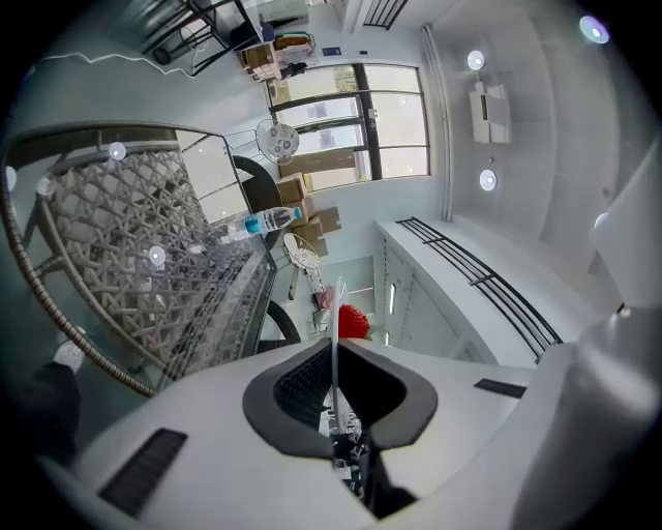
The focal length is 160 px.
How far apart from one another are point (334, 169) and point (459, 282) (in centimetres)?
369.0

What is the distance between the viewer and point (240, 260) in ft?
1.459

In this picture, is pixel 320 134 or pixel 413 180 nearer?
pixel 320 134

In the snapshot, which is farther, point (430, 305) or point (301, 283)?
point (301, 283)

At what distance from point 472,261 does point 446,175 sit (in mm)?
2840

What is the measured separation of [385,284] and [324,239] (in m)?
2.750

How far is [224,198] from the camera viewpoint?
16.01 inches

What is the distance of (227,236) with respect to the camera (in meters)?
0.397

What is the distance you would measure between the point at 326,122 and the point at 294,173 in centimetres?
160.9

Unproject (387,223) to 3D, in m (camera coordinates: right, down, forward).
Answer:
(1.534, -1.142, 4.161)

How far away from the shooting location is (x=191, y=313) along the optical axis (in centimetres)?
23.5

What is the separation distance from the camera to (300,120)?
10.085 ft

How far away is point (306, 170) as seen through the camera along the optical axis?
347.9cm

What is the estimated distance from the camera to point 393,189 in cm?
398.2

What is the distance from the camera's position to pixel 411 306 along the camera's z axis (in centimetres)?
356.6

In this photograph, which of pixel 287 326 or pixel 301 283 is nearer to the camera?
pixel 287 326

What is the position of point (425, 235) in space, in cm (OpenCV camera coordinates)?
(230.8, -70.2, 350.6)
